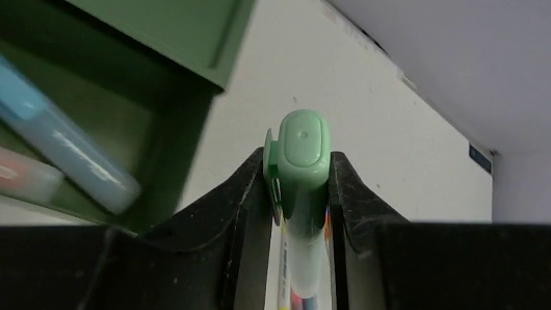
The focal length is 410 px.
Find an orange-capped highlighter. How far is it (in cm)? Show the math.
Position in the image: (20, 177)
Edge pixels: (14, 196), (28, 159)
Apparent span = √((28 − 14)² + (196 − 159)²) = 40 px
True span ≈ 2.0 cm
Depth = focal length × true span / apparent span = 410 × 2.0 / 40 = 20.5 cm
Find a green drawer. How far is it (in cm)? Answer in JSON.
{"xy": [140, 104], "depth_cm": 27.4}
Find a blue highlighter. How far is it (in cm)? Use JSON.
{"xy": [20, 104], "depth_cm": 21.2}
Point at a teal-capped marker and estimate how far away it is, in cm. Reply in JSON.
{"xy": [297, 158], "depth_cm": 11.5}
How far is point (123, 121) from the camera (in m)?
0.264
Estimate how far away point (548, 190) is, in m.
0.898
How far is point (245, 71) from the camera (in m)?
0.528
